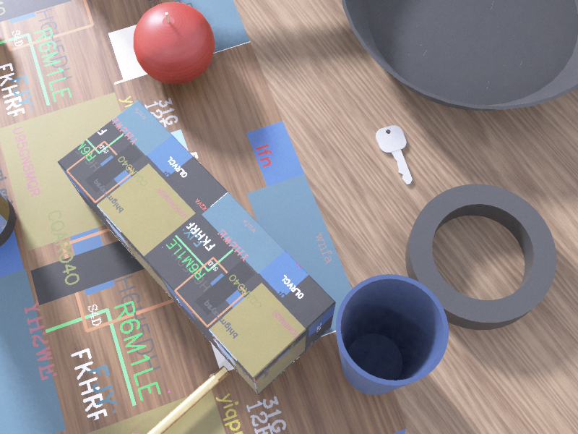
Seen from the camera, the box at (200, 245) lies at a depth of 20.1 in.
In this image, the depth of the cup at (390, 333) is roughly 21.7 in.
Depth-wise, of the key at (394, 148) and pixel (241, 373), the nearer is pixel (241, 373).
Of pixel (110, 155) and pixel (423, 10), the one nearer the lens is pixel (110, 155).
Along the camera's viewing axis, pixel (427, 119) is 24.9 in out.
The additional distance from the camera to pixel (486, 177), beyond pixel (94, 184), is 3.3 in.
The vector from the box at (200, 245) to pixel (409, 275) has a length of 6.6 in.
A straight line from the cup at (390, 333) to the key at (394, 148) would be 6.2 in long.
